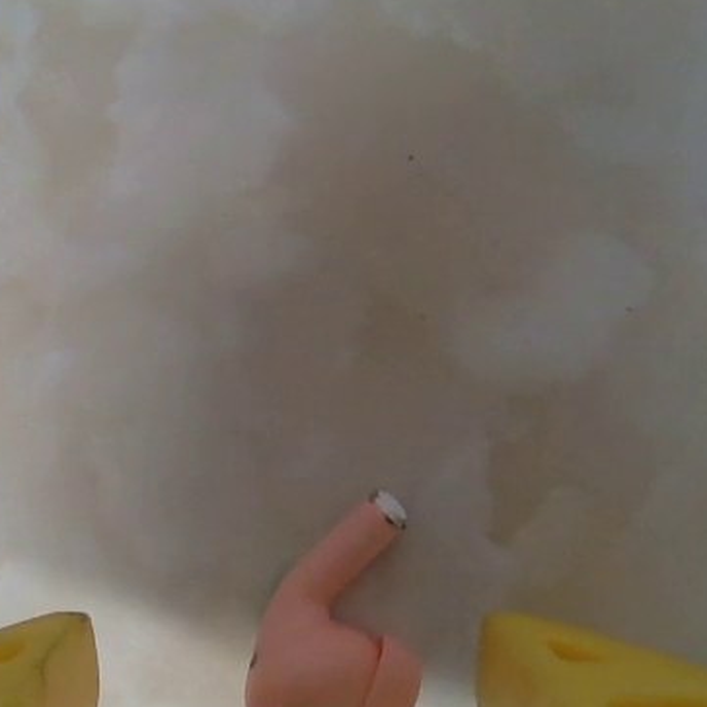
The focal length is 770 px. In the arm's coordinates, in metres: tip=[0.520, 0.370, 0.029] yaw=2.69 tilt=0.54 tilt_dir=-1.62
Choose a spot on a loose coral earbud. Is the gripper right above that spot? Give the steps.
Loose coral earbud: at (332, 641)
Where the gripper would land: (298, 633)
Gap right in the image ≈ 0.004 m
Gap up in the image ≈ -0.001 m
Image right, in the arm's axes = (cos(yaw), sin(yaw)) = (cos(2.69), sin(2.69)) = (-0.900, 0.436)
Image up, in the arm's axes = (-sin(yaw), cos(yaw)) = (-0.436, -0.900)
Move = gap right × image right + gap up × image up = 0.004 × (-0.900, 0.436) + (-0.001) × (-0.436, -0.900) = (-0.003, 0.003) m
New position = tip + move = (0.520, 0.370) + (-0.003, 0.003) = (0.517, 0.373) m
Distance to move = √((-0.003)² + 0.003²) = 0.004 m
Lined up (within 0.02 m)? 0.004 < 0.02, so yes
